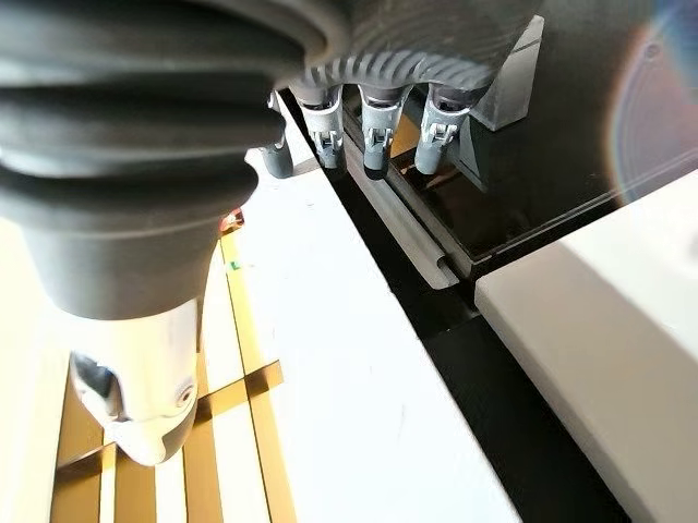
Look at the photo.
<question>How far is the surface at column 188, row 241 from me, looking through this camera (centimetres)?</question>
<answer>Roughly 6.3 centimetres from the viewpoint.</answer>
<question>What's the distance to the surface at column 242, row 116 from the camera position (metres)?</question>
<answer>I'd say 0.059 metres.</answer>
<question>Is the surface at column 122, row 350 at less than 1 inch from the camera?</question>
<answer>nope</answer>
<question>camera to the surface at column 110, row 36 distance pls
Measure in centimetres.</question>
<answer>Roughly 4.3 centimetres.</answer>
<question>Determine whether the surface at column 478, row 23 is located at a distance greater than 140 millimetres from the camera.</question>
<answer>nope</answer>
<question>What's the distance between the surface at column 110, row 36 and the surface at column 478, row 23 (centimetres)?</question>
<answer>Close to 6.5 centimetres.</answer>
